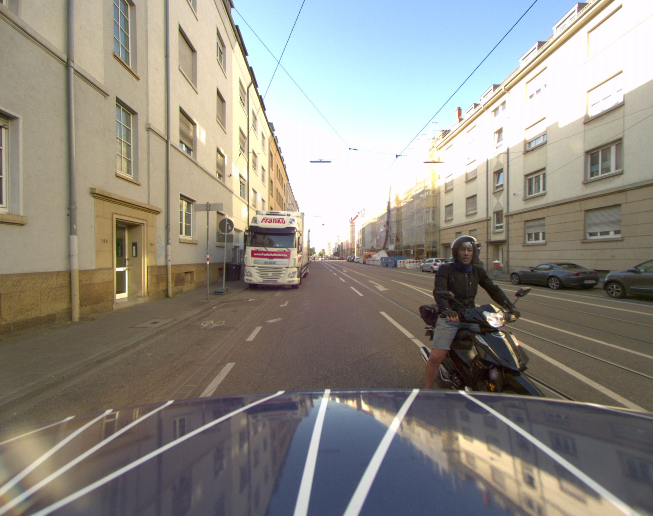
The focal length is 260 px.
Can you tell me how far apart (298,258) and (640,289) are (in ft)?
40.7

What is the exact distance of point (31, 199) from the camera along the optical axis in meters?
4.86

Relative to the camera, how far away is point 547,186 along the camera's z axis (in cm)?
1651

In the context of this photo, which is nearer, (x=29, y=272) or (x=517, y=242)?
(x=29, y=272)

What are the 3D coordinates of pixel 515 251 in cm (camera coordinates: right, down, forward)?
(1404, -49, 1932)

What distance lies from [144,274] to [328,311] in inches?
225

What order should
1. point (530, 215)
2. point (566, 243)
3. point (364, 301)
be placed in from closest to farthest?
point (364, 301) < point (566, 243) < point (530, 215)

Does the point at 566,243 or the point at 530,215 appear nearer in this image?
the point at 566,243

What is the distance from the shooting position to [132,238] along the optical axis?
25.7 feet

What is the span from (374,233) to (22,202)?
57336mm

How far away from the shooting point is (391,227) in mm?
51542

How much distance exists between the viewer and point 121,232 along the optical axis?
8121 millimetres

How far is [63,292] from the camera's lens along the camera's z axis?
17.8 feet

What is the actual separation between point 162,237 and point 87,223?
294 cm

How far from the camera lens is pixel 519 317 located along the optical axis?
2190 millimetres

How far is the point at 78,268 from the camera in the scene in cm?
584

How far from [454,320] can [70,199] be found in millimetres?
7503

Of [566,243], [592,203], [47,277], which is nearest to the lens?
[47,277]

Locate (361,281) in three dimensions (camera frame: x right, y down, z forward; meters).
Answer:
(2.25, 1.51, 16.86)

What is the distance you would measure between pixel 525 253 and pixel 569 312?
43.1 feet

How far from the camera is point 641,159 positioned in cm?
1178

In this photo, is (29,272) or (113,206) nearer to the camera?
(29,272)

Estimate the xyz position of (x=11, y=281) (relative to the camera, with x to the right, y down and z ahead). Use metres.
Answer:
(-5.44, 0.41, 4.55)
